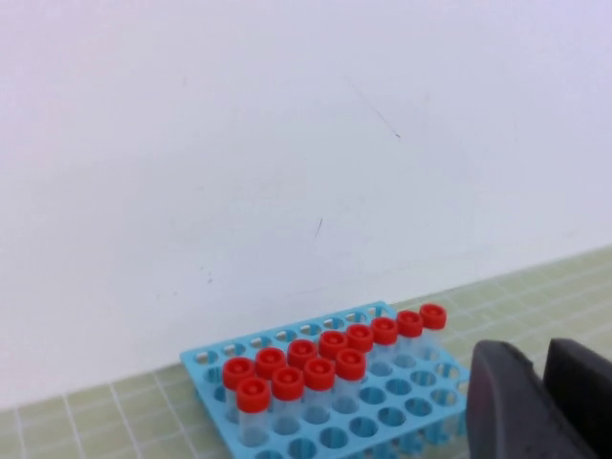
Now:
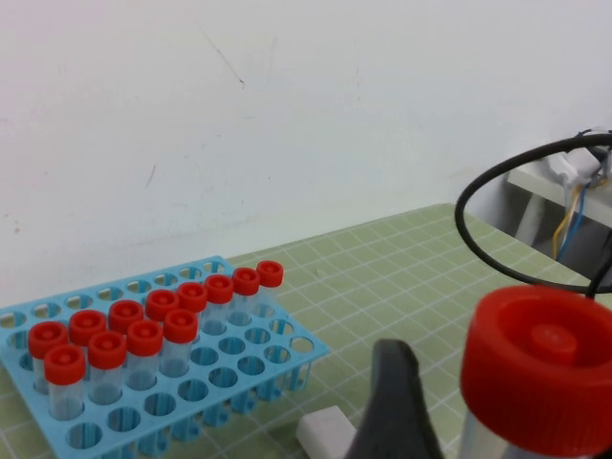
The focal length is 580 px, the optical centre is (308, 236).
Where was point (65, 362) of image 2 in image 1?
[253, 393]
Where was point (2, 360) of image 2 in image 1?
[199, 392]
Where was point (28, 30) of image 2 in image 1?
[220, 111]
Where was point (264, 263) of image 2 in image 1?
[427, 306]
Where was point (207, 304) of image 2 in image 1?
[374, 345]
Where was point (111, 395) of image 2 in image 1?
[291, 426]
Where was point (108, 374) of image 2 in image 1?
[288, 406]
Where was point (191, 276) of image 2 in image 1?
[357, 321]
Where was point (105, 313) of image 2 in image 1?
[285, 350]
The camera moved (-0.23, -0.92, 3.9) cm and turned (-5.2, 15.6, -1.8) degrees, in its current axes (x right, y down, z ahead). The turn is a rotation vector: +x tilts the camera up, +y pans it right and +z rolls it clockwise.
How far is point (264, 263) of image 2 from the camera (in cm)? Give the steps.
Match in image 1: (427, 306)
Lens distortion: small
Without the rotation = (427, 306) rotated by (5.2, -15.6, 1.8) degrees = (266, 253)
Disparity in y = 253 - 263 = -10 px
Pixels from centre = 253 - 236 = 17 px
Depth = (focal length × move down - pixels from centre × move ahead) / disparity = (580 × (-0.92) - 17 × 3.9) / (-10) = (-533.6 - 66.3) / (-10) = -599.9 / (-10) = 60.0 cm
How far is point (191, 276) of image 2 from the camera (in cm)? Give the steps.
Match in image 1: (357, 321)
Lens distortion: small
Without the rotation = (357, 321) rotated by (5.2, -15.6, 1.8) degrees = (196, 267)
Disparity in y = 267 - 276 = -9 px, too small to triangulate
Depth ≈ 67.3 cm
